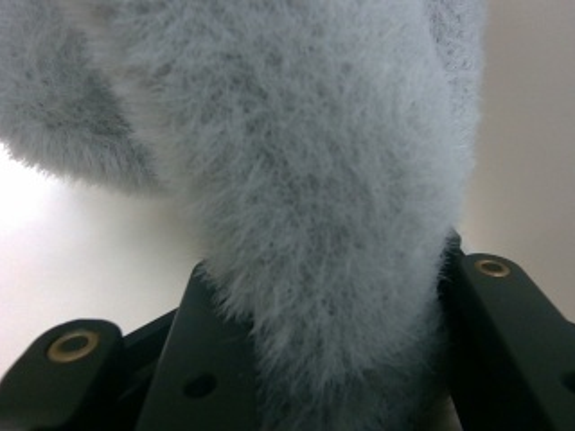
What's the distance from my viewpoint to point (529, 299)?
Estimated at 2.6 inches.
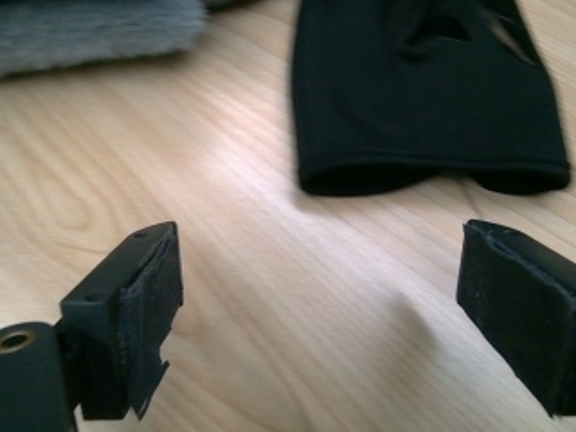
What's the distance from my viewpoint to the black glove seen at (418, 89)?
Estimated at 5.4 inches.
